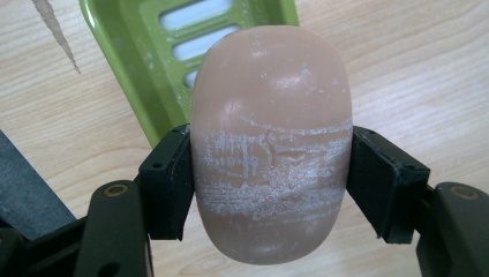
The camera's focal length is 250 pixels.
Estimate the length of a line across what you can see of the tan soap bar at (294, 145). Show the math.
Real size: about 4.7 cm
Edges: (192, 145), (350, 145)
Apparent size = 350 - 192 = 158 px
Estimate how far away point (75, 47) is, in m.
0.150
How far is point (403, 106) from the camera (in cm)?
17.2
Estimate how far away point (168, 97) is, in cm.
15.0
